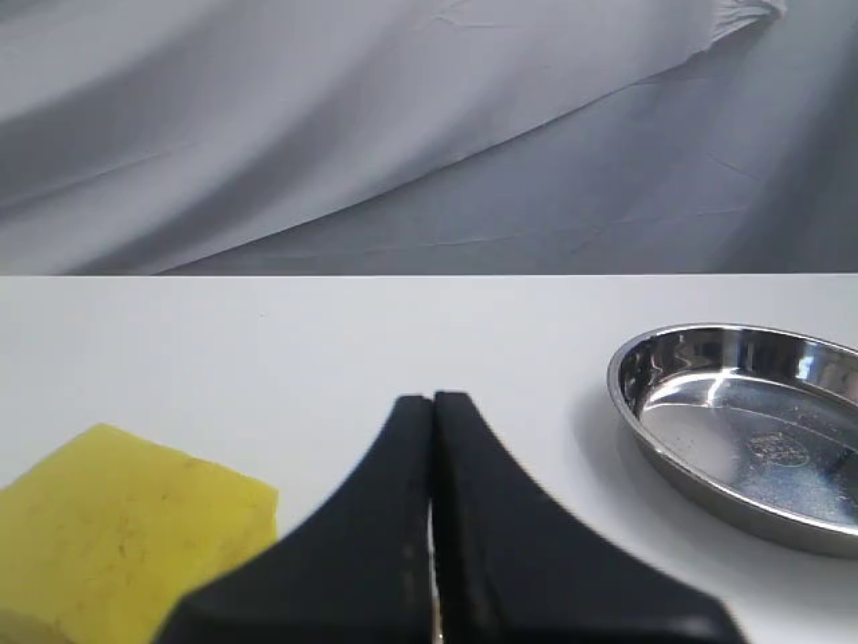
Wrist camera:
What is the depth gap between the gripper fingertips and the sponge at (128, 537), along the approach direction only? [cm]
12.7 cm

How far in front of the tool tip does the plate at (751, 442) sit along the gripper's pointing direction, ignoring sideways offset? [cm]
27.2 cm

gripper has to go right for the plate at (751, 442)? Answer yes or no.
yes

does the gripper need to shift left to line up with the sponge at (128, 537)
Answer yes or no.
yes

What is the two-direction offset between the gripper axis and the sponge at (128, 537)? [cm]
12.8 cm to the left, then 12.4 cm down

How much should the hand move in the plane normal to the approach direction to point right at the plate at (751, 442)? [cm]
21.0 cm to the right, then 17.2 cm down

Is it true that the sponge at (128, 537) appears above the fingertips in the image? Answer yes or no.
no

